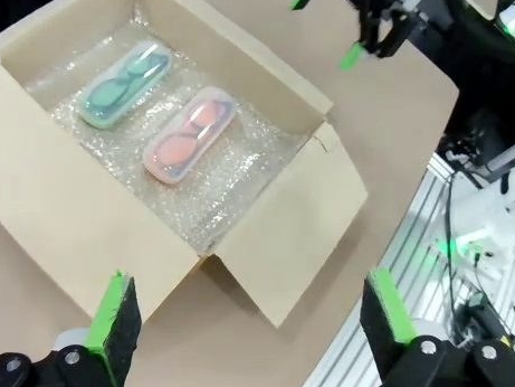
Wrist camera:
Seen from the camera, of the box and the green case @ (x=124, y=83) the further one is the green case.
Edge to edge, the pink case @ (x=189, y=133) spans 6.5 centimeters.
Along the camera's viewing axis, the pink case @ (x=189, y=133) is 55.4 centimeters out.
Between the box @ (x=44, y=197) and the pink case @ (x=189, y=133), the distance is 22.1 centimeters.
